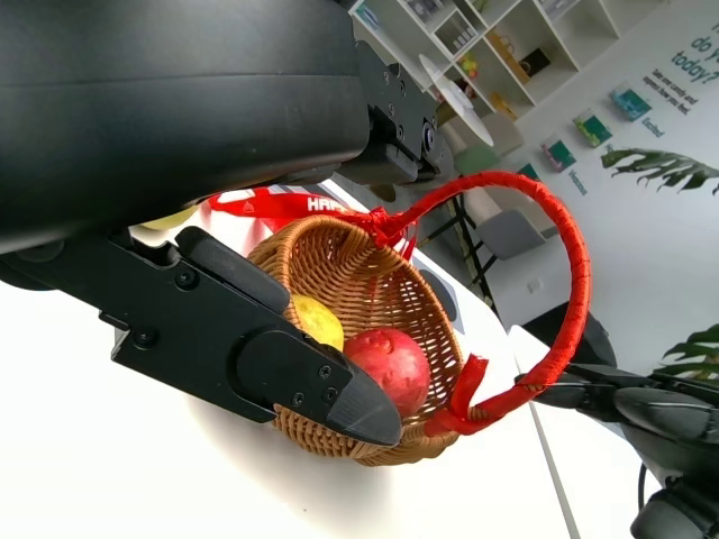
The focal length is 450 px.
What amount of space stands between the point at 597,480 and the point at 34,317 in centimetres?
69.6

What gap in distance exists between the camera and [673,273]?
2.370 meters

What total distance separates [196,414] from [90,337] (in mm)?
73

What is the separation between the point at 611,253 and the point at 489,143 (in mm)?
989

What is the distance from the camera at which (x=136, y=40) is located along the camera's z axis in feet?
0.187

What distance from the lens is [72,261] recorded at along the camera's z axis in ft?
0.244

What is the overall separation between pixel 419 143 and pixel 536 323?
250.1 centimetres

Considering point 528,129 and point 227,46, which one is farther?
point 528,129

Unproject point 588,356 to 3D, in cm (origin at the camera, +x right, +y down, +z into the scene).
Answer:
(104.9, 41.0, 208.7)

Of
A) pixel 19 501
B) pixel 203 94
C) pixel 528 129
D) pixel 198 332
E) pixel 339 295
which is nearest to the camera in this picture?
pixel 203 94

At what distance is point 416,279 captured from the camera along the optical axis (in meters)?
0.380

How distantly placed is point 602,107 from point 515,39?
95.8cm

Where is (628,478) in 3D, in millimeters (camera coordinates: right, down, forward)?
(433, 345, 725)

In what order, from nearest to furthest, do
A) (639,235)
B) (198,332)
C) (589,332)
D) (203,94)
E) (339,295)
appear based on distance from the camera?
1. (203,94)
2. (198,332)
3. (339,295)
4. (589,332)
5. (639,235)

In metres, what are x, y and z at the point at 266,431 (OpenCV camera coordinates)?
(-0.064, 0.106, 0.290)

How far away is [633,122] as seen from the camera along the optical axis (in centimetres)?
290.1

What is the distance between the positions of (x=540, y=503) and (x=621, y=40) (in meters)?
3.759

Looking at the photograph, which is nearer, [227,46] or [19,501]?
[227,46]

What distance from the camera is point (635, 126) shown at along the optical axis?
2880 mm

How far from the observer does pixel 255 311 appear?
0.097 meters

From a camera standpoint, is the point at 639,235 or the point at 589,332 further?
the point at 639,235

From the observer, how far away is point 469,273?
3147 mm

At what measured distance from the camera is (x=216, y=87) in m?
0.065
